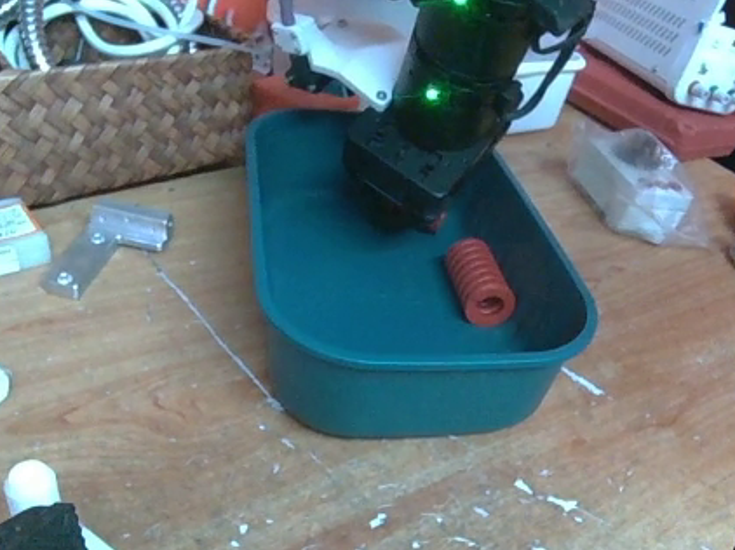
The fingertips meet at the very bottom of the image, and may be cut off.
Euclidean distance, fingertips → the large red spring at [486, 296]? No need to be exact. about 30 cm
How far are the fingers' ends from the teal bin at [359, 371]? No need to be exact. about 19 cm
